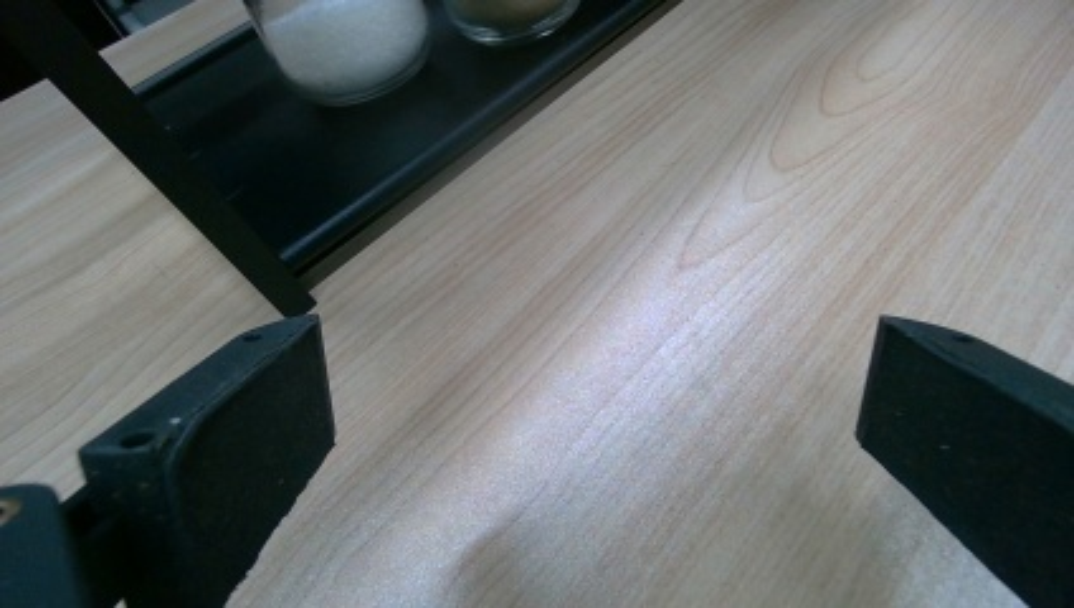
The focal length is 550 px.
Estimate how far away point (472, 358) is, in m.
0.144
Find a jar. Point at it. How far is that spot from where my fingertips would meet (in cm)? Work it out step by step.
Where the fingertips would meet: at (584, 341), depth ≈ 11.4 cm
Jar: at (348, 44), depth ≈ 19.9 cm
Forward = object depth - fingertip depth = 19.9 - 11.4 = 8.5 cm
Right of the fingertips ≈ -7.8 cm
Down from the fingertips ≈ -10.2 cm
Straight-line distance = √(forward² + right² + down²) = √(8.5² + (-7.8)² + (-10.2)²) = 15.4 cm
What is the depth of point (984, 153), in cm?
14.7
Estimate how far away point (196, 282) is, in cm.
19.2
